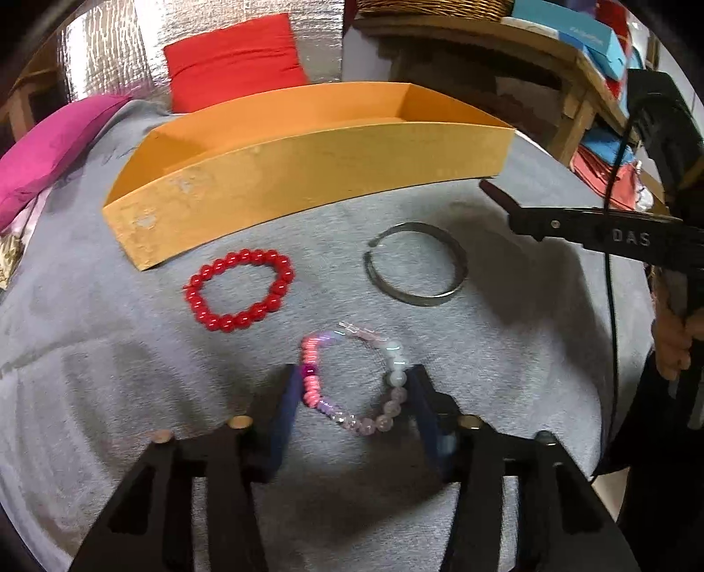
The distance from the point at (205, 251) to the orange box at pixel (308, 176) is 3.5 inches.
A string stretched from the point at (324, 187) to the point at (226, 154) would measure 2.9 inches.
Relative to the camera, the point at (205, 251) sits at a depth of 6.6 inches.
